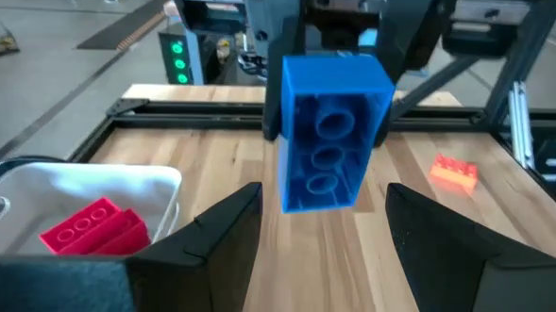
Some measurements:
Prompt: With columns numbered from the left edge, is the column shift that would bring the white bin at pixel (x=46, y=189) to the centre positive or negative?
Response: Positive.

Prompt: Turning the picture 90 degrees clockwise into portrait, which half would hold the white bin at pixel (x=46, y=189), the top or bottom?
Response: Top.

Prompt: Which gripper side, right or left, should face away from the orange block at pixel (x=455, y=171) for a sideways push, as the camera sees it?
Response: Left.

